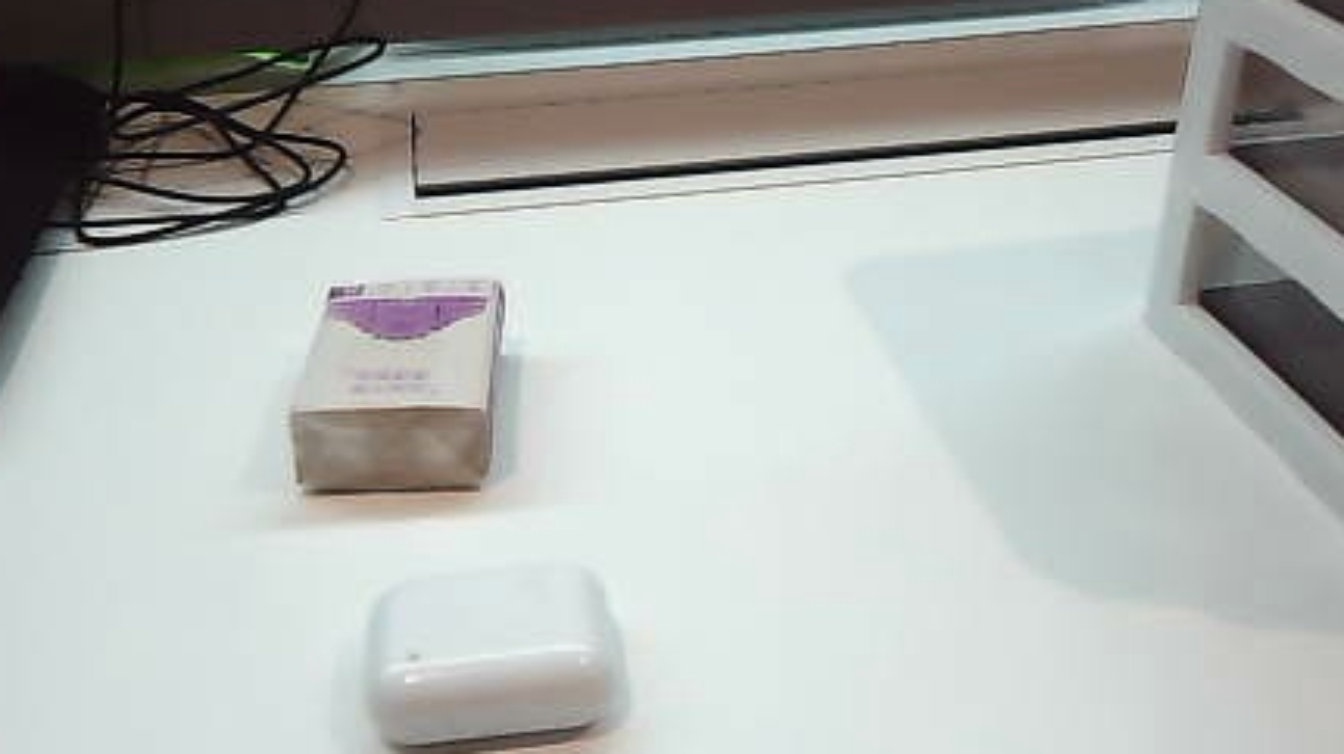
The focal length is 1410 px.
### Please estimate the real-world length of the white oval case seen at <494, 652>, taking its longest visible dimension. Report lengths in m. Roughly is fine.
0.06 metres

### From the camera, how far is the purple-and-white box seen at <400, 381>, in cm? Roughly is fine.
39 centimetres

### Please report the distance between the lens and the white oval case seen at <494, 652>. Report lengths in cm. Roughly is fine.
30 centimetres

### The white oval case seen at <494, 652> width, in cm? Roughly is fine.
4 centimetres

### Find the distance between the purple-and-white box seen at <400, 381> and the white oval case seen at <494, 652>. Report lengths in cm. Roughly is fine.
10 centimetres

